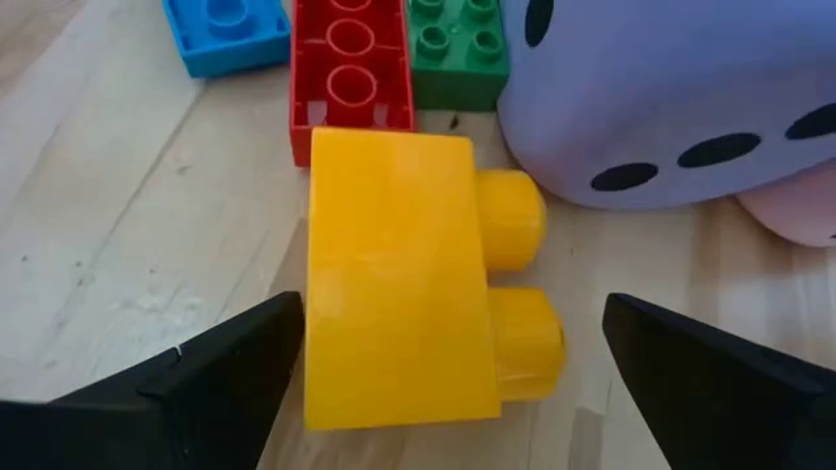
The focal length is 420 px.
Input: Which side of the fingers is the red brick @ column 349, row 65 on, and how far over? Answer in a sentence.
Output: The side-to-side move that centers the gripper on the red brick @ column 349, row 65 is 1.1 inches to the left.
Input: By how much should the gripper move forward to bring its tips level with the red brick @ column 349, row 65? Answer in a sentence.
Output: Projected onto the approach axis, the distance from the fingertips to the red brick @ column 349, row 65 comes to 0.8 inches.
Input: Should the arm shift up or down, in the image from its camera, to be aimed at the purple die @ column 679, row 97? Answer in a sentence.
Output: To aim directly at the purple die @ column 679, row 97, the end effector must shift, in its own camera frame, up.
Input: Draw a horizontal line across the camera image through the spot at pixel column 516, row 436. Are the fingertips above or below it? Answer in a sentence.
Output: The fingertips appear above the spot at pixel column 516, row 436 in the camera image.
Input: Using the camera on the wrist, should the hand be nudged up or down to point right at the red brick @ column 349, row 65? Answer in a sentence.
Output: In image space, the end effector points at the red brick @ column 349, row 65 after moving up.
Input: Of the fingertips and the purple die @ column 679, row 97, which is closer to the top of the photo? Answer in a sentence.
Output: The purple die @ column 679, row 97 is nearer the top of the photo than the fingertips.
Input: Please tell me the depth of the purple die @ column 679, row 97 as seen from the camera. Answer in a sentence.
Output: From the viewpoint of this photo, the purple die @ column 679, row 97 is 3.4 inches away.
